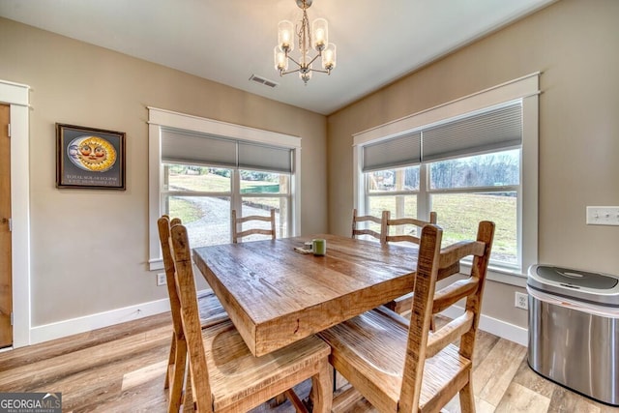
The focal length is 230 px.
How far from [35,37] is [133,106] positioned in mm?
756

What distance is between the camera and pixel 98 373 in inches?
61.4

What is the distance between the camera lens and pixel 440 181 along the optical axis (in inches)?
96.6

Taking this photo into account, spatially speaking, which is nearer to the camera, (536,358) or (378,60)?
(536,358)

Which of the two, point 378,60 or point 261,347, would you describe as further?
point 378,60

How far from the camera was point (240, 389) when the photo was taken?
0.77 m

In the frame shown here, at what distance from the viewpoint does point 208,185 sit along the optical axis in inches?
108

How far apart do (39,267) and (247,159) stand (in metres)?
2.09

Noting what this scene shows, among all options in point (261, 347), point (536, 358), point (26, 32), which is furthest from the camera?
point (26, 32)

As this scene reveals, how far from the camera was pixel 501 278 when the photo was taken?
1957 millimetres

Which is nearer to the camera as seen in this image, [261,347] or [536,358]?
[261,347]

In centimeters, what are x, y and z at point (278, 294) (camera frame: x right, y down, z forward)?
(-11, 32, 83)

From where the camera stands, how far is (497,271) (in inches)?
77.5

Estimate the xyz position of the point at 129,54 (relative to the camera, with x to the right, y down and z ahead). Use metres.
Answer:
(-1.74, -1.46, 2.24)

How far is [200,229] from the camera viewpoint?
2.72 m

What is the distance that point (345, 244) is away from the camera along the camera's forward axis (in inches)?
69.6

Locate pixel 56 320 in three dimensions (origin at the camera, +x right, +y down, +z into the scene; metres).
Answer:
(-2.14, 0.97, 1.97)

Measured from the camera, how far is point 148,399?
1353 mm

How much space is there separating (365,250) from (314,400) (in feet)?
2.76

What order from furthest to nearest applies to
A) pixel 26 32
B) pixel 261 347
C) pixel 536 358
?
1. pixel 26 32
2. pixel 536 358
3. pixel 261 347

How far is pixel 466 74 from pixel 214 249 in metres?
2.65

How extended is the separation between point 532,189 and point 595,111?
59 centimetres

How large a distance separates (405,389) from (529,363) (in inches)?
64.1
